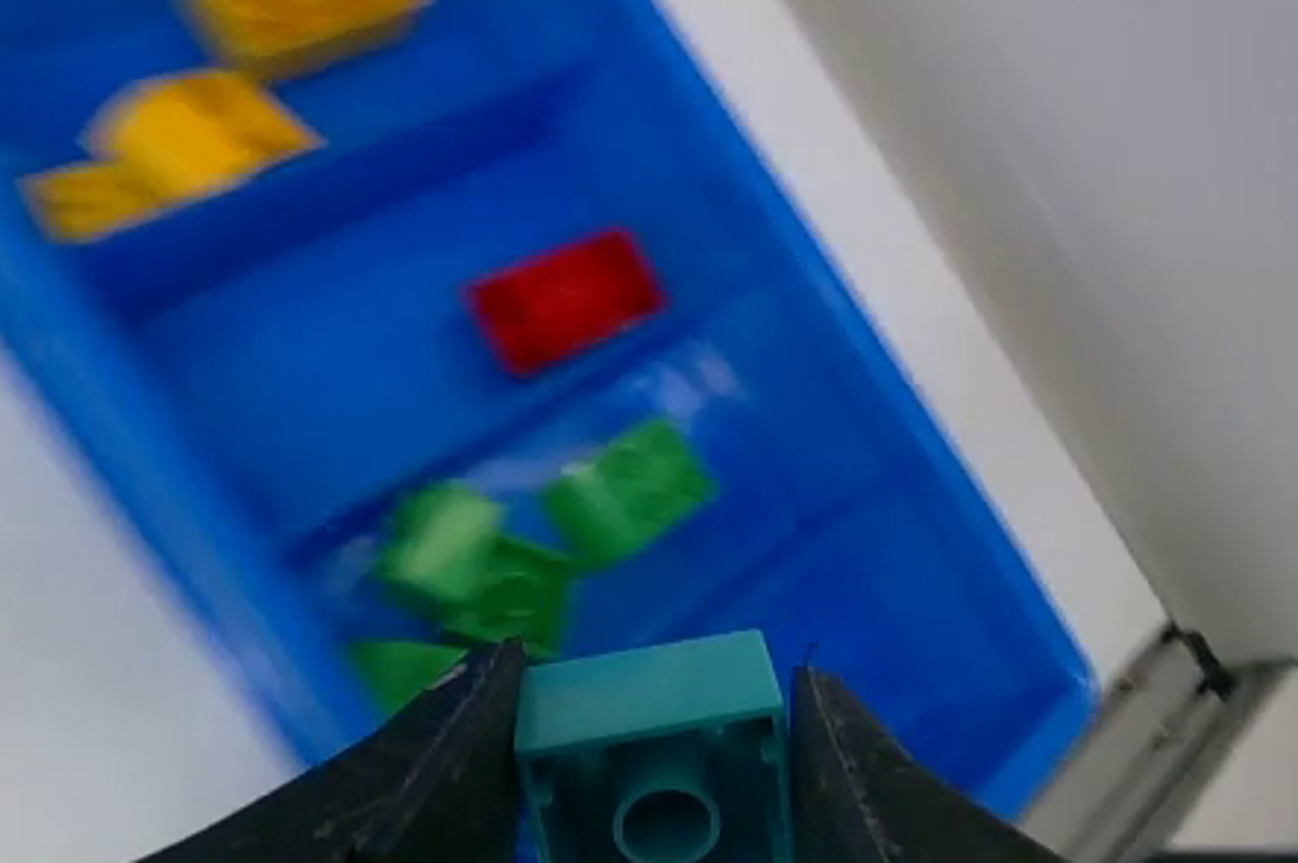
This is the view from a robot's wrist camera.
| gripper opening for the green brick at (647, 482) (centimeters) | 3 |
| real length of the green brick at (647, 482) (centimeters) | 5 |
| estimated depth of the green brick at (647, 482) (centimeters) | 37 |
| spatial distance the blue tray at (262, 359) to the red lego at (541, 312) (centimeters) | 8 |
